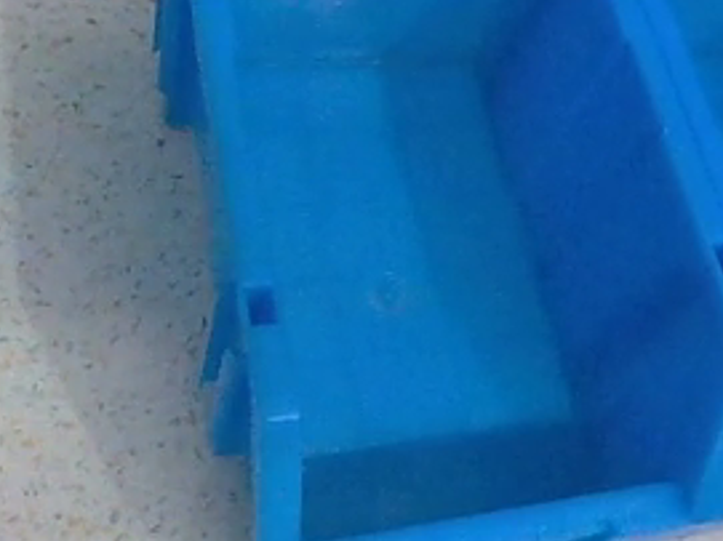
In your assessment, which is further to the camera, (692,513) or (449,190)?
(449,190)

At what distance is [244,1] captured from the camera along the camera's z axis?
40.6 centimetres

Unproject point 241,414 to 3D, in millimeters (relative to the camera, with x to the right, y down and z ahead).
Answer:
(-38, 45, 332)

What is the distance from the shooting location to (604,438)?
14.96 inches

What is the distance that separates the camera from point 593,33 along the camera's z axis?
36.0cm

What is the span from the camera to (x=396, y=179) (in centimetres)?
42.6

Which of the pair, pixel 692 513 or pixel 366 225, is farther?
pixel 366 225

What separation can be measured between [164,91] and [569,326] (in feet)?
0.603

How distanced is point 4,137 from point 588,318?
0.759ft

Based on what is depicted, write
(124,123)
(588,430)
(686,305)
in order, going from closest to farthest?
(686,305) < (588,430) < (124,123)

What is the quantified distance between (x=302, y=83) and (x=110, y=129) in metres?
0.081

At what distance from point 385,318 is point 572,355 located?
73 millimetres

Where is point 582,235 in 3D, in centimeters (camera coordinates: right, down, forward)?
(8.1, -1.3, 37.8)

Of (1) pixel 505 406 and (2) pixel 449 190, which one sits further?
(2) pixel 449 190

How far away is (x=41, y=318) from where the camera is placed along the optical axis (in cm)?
37.3

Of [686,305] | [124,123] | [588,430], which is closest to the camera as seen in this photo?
[686,305]

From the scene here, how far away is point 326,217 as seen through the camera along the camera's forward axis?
0.412m

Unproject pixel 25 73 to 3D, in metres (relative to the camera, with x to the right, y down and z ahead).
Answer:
(-0.133, -0.079, 0.416)

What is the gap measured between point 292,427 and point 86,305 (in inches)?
5.28

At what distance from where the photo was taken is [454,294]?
0.408 metres

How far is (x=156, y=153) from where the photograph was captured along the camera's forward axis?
1.354ft

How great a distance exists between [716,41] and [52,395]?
333 mm

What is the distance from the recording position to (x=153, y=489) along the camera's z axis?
35.5 cm
